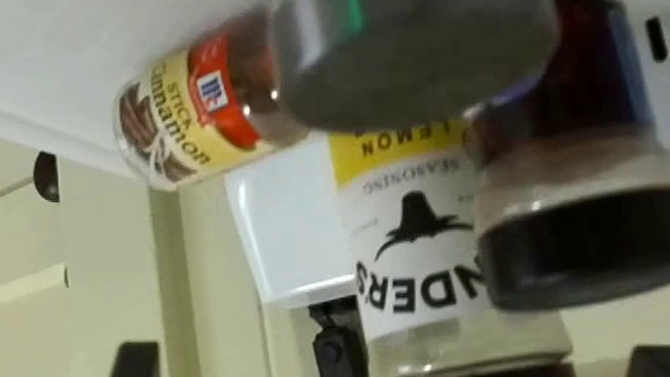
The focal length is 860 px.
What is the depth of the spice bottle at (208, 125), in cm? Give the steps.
True size ≈ 4.2 cm
Edge pixels: (181, 52), (225, 171)
Size in the image = √((225 − 181)² + (171 − 52)²) = 127 px
Depth = focal length × true size ÷ size in the image = 860 × 4.2 ÷ 127 = 28.4 cm
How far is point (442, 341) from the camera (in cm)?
27.3
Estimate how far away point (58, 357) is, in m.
0.837
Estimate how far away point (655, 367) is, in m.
0.147
